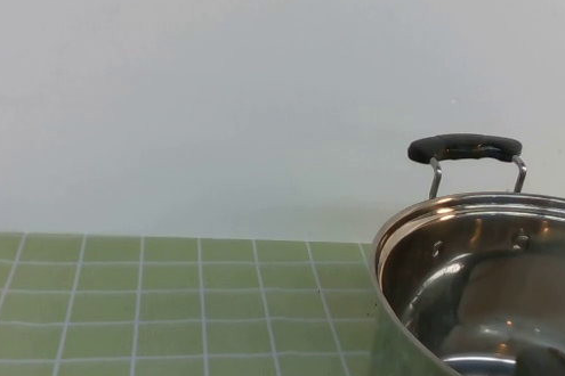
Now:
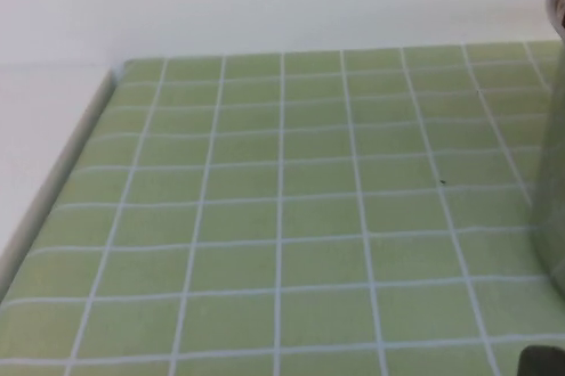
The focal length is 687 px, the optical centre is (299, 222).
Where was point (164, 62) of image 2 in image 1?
[22, 237]
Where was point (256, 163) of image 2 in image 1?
[108, 358]
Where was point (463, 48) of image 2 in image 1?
[309, 245]
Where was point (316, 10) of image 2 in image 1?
[178, 203]
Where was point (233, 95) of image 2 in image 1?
[91, 280]
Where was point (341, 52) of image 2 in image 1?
[199, 240]
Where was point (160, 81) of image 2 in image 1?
[16, 260]
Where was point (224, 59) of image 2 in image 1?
[84, 239]
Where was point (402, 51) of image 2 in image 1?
[254, 244]
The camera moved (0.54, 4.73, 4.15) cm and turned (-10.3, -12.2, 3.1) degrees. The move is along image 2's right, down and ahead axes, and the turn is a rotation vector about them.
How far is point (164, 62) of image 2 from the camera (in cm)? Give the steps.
In image 1: (22, 237)
Lens distortion: small
Corrected for the turn = (22, 237) rotated by (10.3, 12.2, -3.1) degrees = (177, 125)
Parallax in y = 125 − 62 = 63 px
Pixels from centre = 125 − 222 = -97 px
Depth = (focal length × move down − pixels from centre × move ahead) / parallax = (687 × 4.73 − (-97) × 4.15) / 63 = (3249.51 − (-402.55)) / 63 = 3652.06 / 63 = 58.0 cm
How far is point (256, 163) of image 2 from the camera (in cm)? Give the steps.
In image 1: (108, 358)
Lens distortion: small
Corrected for the turn = (108, 358) rotated by (10.3, 12.2, -3.1) degrees = (265, 236)
Parallax in y = 236 − 163 = 73 px
Pixels from centre = 236 − 222 = 14 px
Depth = (focal length × move down − pixels from centre × move ahead) / parallax = (687 × 4.73 − 14 × 4.15) / 73 = (3249.51 − 58.1) / 73 = 3191.41 / 73 = 43.7 cm
